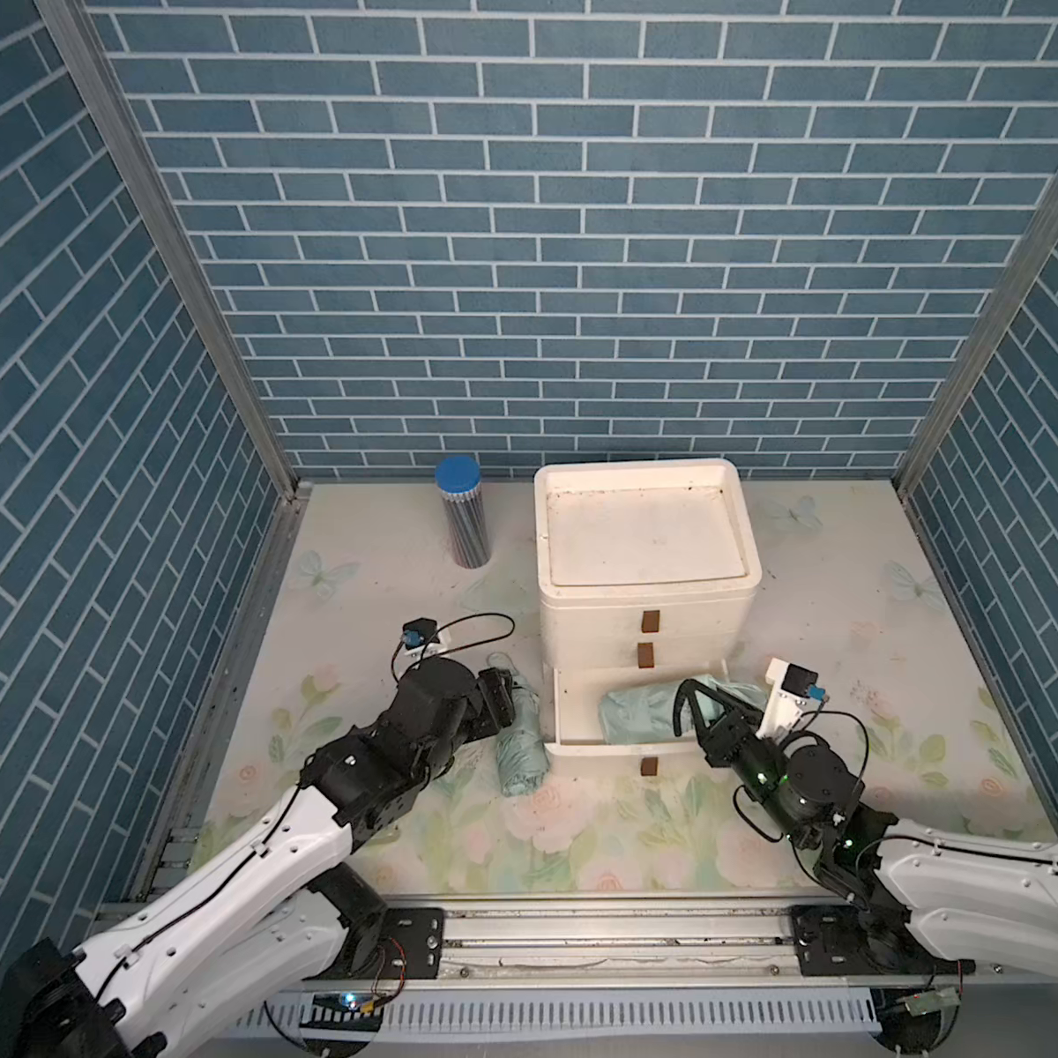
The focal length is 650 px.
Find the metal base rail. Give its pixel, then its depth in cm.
(489, 945), 76.7 cm
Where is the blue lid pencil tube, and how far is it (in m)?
(458, 478), 0.961 m
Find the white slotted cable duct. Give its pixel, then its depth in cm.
(781, 1012), 71.6 cm
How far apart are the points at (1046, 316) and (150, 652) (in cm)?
131.8
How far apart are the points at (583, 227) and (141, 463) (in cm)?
67.3
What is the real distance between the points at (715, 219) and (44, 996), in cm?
103.2
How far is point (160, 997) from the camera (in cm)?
42.4
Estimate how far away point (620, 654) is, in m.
0.882
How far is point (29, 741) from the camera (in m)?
0.672
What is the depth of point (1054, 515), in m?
0.901
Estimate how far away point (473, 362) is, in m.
1.069
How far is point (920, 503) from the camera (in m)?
1.254
